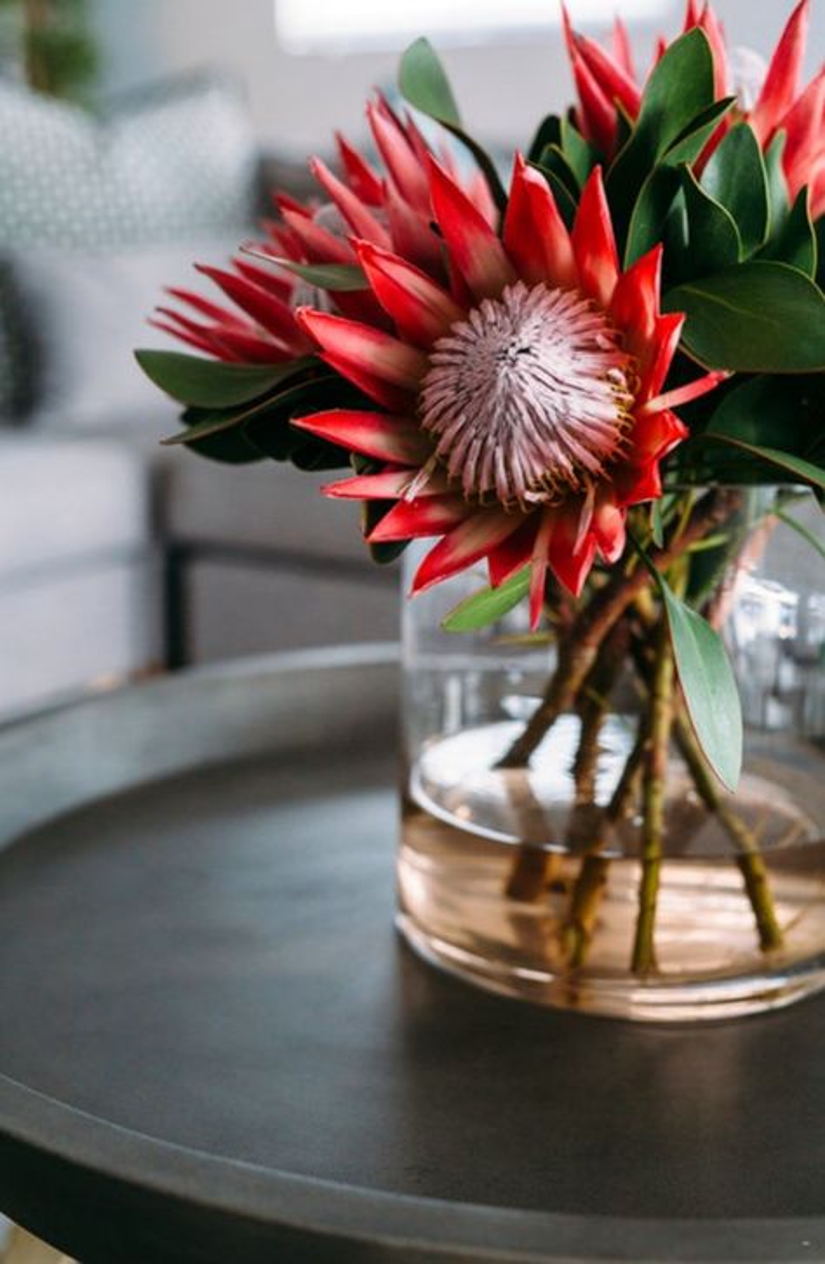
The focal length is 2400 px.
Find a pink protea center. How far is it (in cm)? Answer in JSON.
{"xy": [528, 396], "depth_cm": 84.0}
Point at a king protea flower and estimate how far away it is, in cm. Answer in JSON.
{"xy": [509, 387], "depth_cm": 84.1}
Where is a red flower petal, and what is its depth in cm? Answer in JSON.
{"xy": [596, 242], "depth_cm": 84.0}
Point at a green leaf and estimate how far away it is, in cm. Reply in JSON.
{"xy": [705, 686], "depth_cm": 89.1}
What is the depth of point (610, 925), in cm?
100.2
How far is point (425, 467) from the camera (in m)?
0.87
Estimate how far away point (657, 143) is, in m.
0.90
